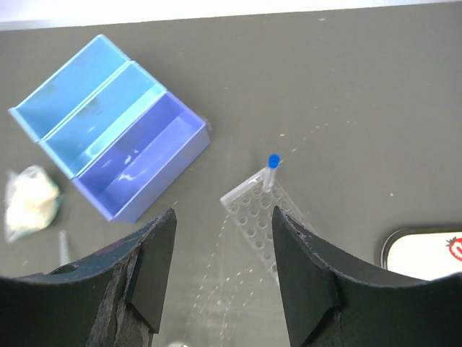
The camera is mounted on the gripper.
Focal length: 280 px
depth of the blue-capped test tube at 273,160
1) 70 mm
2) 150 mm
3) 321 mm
3) 321 mm
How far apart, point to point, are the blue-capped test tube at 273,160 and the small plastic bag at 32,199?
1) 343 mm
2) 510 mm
1) 343 mm
